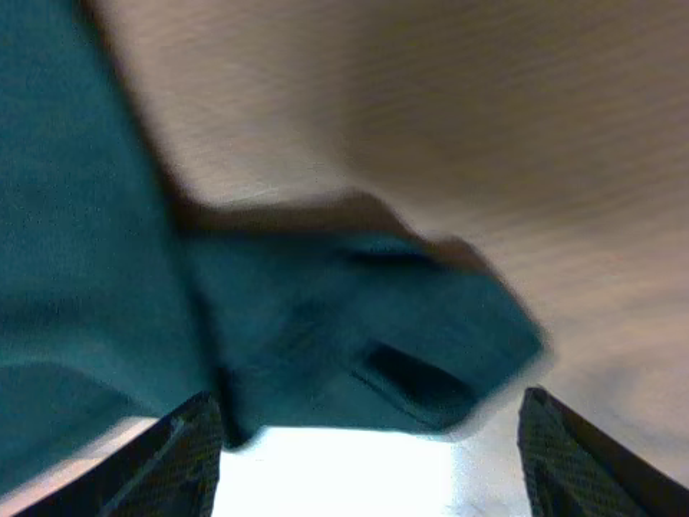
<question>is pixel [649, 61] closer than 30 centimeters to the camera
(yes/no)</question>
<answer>Yes.</answer>
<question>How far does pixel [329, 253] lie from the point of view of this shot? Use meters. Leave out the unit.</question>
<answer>0.171</answer>
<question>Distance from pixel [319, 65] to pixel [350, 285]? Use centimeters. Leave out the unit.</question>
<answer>7.8</answer>
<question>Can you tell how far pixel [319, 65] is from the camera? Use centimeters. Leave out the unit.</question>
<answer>15.9</answer>
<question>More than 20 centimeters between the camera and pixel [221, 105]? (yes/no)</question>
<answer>No.</answer>
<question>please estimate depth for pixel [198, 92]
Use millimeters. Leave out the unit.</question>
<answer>164</answer>
